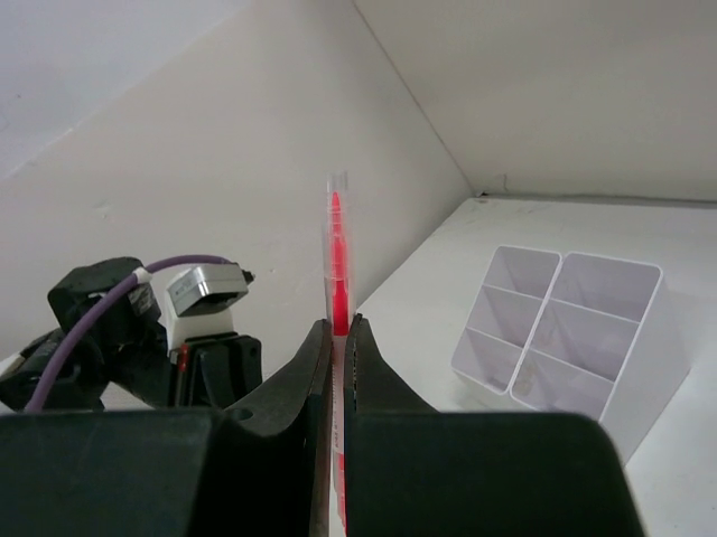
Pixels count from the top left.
Find the depth of pixel (x=661, y=410). (Unit: cm) Reply in plain English.
I'd estimate 40.9 centimetres.
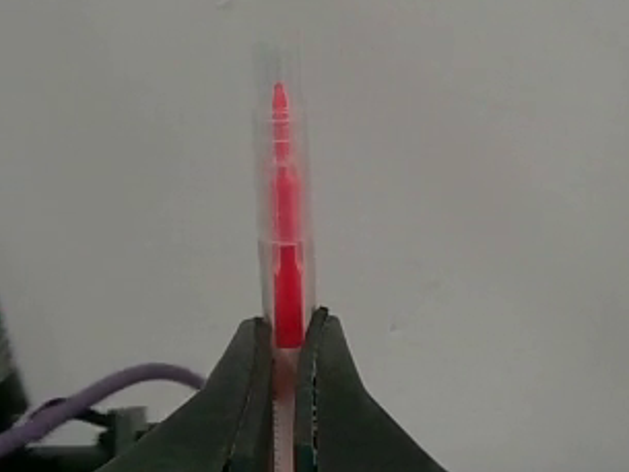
Find the depth of pixel (x=308, y=343). (Unit: cm) Reply in plain English.
I'd estimate 12.7 centimetres.
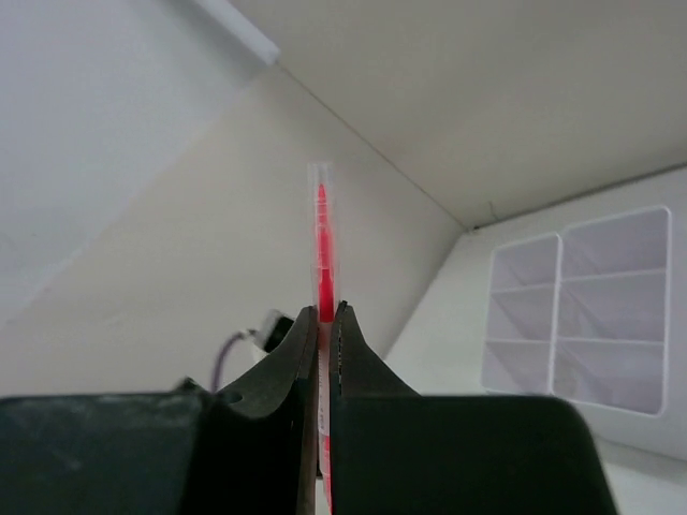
Find the depth of pixel (x=490, y=129). (Unit: cm) Reply in plain English.
I'd estimate 70.0 centimetres.
